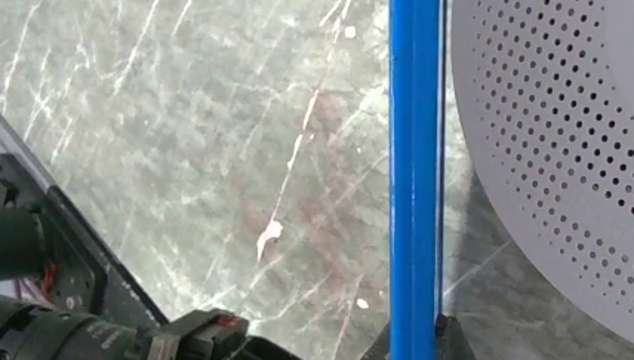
Is the point at column 233, row 46 nearer the camera than the point at column 621, row 273, or is it the reverse? The point at column 621, row 273
Compute the norm of the vector from the point at column 314, row 94 to the point at column 621, row 273. In meters, please. About 0.224 meters
how far away is the point at column 102, row 171 from the camera in this shot
In meters, please. About 0.552 meters
